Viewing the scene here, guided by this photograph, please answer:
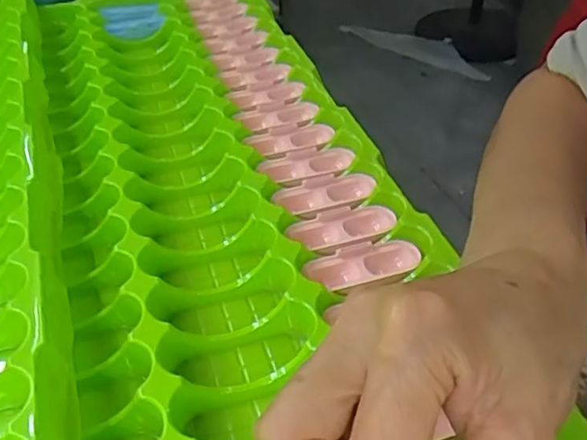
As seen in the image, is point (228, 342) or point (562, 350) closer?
point (562, 350)

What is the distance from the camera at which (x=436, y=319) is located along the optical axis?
0.166 metres

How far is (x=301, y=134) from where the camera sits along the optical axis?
0.422 meters

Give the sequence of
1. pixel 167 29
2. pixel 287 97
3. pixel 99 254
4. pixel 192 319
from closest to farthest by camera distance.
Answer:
pixel 192 319 < pixel 99 254 < pixel 287 97 < pixel 167 29

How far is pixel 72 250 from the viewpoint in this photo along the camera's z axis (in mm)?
356

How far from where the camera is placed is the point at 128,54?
20.52 inches

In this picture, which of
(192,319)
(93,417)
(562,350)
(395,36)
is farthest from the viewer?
(395,36)

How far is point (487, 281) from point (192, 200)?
0.243 metres

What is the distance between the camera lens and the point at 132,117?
1.444 feet

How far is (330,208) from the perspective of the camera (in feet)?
1.178

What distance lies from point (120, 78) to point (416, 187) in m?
1.275

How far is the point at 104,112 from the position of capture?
42.5 centimetres

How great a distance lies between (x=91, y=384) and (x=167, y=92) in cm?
25.6

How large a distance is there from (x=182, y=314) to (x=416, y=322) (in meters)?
0.182

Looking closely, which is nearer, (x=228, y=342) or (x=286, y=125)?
(x=228, y=342)

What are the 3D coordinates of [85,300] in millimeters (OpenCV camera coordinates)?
(-111, 43, 334)

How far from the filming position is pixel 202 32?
534 millimetres

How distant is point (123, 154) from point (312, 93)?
0.143 m

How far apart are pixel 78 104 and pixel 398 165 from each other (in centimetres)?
129.4

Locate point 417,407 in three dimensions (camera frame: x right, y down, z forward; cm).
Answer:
(3.2, 4.8, 16.1)

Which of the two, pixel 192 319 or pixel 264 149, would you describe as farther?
pixel 264 149

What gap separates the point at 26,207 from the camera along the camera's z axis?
0.315 meters

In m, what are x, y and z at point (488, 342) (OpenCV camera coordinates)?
(0.052, 0.033, 0.169)
